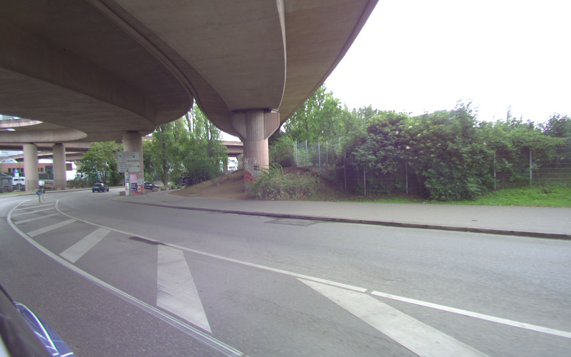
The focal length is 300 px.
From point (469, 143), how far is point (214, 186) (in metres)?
22.5

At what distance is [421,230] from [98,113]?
22599mm

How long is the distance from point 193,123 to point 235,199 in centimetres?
5645

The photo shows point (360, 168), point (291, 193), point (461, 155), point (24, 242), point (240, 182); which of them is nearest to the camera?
point (24, 242)

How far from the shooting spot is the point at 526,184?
13.3 meters

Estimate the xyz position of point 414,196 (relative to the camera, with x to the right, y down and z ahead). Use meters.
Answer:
(6.43, 0.85, 15.18)

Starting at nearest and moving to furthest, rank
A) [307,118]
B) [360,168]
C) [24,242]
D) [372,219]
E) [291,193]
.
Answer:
[24,242] < [372,219] < [360,168] < [291,193] < [307,118]

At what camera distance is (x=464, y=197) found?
13.4 meters

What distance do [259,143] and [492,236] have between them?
17561mm

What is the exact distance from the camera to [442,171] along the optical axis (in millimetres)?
13747

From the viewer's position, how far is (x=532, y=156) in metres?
13.1

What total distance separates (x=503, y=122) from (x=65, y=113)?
26622mm

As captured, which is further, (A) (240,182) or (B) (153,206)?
(A) (240,182)

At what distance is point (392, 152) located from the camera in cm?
1572

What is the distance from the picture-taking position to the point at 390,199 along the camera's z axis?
15234 millimetres

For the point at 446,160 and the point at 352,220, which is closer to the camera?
the point at 352,220

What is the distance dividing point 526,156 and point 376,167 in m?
6.37

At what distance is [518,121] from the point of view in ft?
46.4

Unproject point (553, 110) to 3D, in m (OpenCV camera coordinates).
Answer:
(11.87, -2.92, 13.52)

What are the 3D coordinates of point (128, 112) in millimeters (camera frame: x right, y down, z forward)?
(-11761, -4784, 22526)

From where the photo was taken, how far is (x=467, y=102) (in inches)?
544

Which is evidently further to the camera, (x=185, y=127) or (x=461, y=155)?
(x=185, y=127)

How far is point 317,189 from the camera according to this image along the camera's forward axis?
19.4 meters
